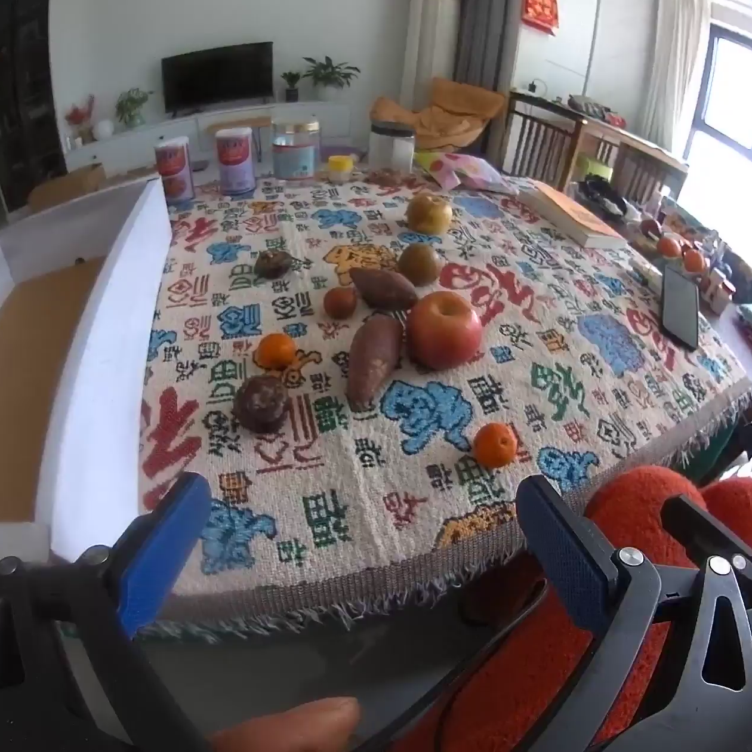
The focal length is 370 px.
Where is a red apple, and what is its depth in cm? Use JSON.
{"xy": [443, 327], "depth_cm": 29.2}
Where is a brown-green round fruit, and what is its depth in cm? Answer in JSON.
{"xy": [420, 265], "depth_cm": 38.7}
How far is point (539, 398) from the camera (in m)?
0.309
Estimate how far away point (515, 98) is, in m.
1.829
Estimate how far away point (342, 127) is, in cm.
248.2
